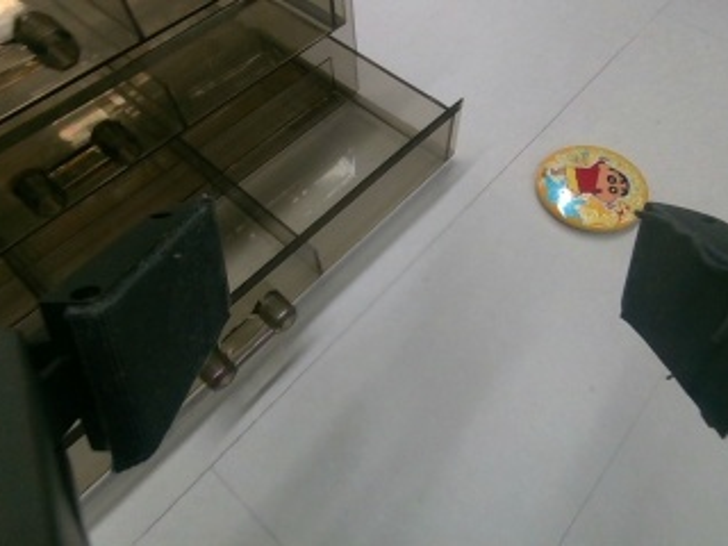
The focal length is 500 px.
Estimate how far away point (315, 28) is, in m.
0.188
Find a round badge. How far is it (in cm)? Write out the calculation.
Position in the image: (592, 187)
Edge pixels: (538, 188), (647, 188)
Apparent size = 647 − 538 = 109 px
Physical size ≈ 4.3 cm
Depth = focal length × physical size / apparent size = 500 × 4.3 / 109 = 19.7 cm
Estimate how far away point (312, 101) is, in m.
0.223
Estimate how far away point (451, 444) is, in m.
0.154
